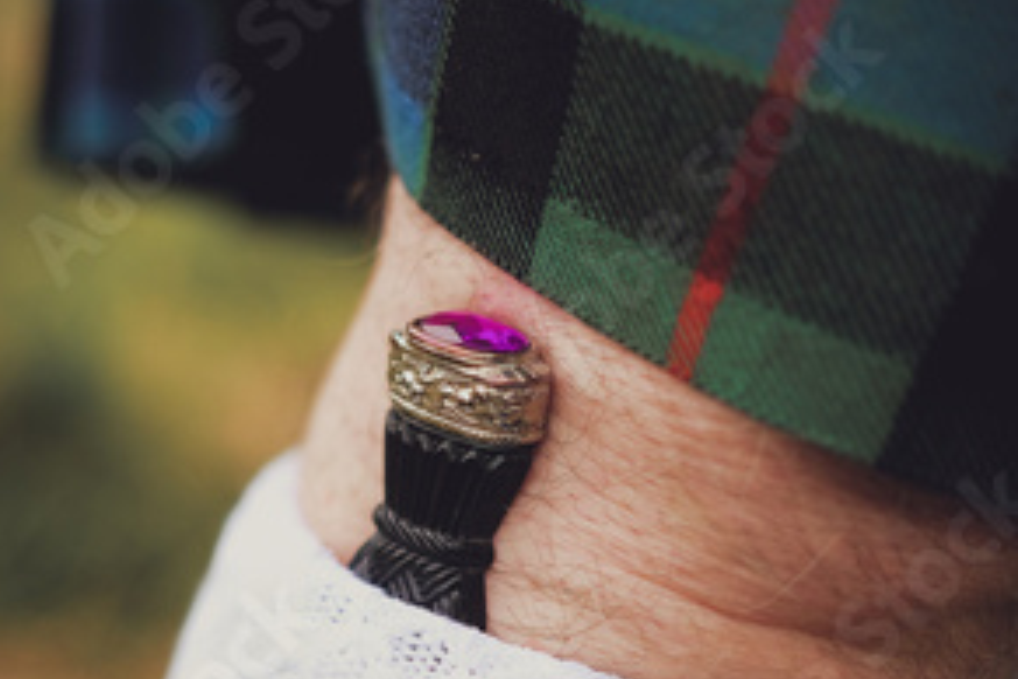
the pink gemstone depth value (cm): 32.0
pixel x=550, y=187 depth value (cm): 31.3
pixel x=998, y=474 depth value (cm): 30.4
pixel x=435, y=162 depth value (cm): 32.7
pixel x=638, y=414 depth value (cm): 31.7
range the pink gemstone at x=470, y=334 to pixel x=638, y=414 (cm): 2.6
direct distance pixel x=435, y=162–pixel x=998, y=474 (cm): 8.9
